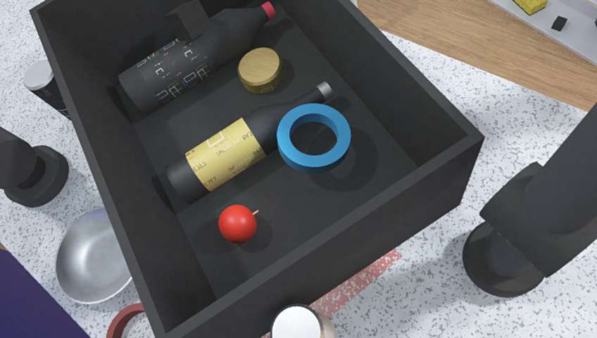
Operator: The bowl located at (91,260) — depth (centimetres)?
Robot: 74.2 cm.
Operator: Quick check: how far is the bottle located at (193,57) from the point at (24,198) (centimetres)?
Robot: 40.2 cm.
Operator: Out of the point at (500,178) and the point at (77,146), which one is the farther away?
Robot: The point at (77,146).
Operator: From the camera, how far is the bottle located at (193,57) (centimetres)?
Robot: 77.9 cm.
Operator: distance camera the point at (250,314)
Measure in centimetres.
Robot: 50.6 cm.
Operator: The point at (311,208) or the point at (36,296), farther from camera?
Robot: The point at (36,296).
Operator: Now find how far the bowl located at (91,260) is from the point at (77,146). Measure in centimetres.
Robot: 24.7 cm.
